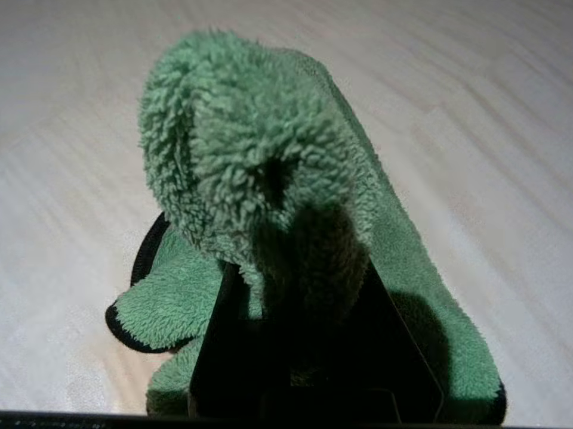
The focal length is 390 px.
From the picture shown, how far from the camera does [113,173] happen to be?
194 mm

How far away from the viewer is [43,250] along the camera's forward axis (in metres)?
0.178

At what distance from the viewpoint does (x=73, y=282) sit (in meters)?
0.172

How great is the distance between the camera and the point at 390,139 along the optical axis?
20.2cm

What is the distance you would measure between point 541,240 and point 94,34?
267 millimetres

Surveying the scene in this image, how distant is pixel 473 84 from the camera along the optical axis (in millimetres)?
215

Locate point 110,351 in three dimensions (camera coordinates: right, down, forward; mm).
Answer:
(-75, 59, 160)

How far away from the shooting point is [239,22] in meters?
0.234

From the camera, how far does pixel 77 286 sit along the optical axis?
0.561 feet

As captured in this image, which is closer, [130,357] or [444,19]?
[130,357]

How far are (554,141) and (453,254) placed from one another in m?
0.082

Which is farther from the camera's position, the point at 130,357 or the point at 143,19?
the point at 143,19

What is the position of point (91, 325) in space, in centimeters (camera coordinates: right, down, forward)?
(-8.6, 4.9, 16.4)

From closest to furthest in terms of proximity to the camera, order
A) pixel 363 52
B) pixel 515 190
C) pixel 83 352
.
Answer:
1. pixel 83 352
2. pixel 515 190
3. pixel 363 52

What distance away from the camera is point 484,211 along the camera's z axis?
0.186m

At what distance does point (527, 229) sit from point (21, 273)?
0.234 metres

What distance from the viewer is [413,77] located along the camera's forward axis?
0.217 m

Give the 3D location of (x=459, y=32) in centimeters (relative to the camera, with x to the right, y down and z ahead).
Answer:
(9.8, -10.4, 23.0)

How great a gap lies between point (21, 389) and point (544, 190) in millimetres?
250

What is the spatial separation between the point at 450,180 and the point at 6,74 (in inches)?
10.09

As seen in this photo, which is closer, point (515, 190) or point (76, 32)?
point (515, 190)

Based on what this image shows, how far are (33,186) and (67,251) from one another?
44 millimetres

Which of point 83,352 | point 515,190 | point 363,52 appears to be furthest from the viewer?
point 363,52
